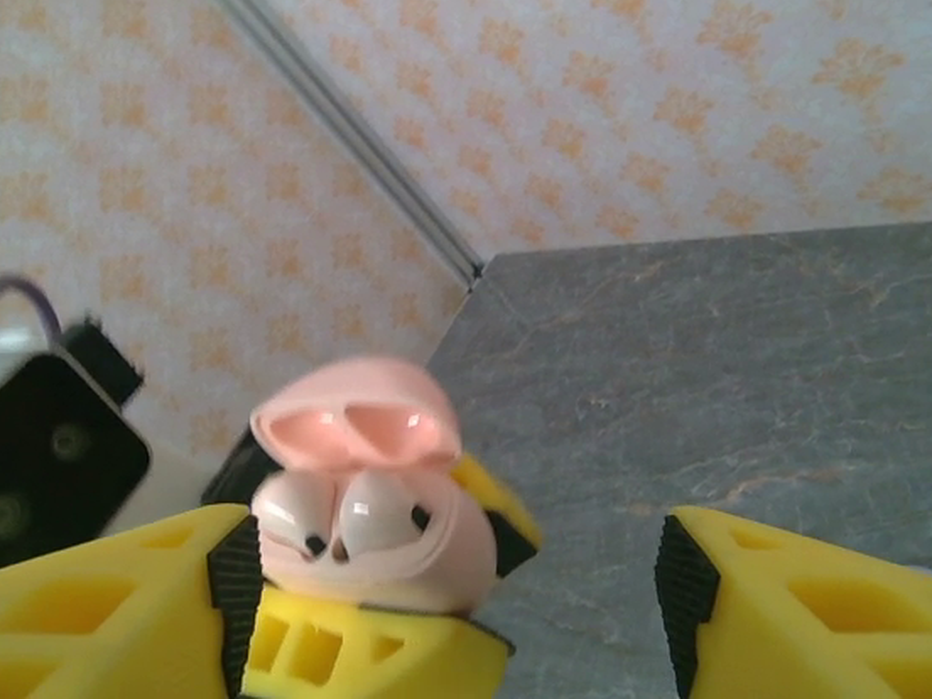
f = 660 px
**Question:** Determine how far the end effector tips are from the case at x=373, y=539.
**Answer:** approx. 2.5 cm

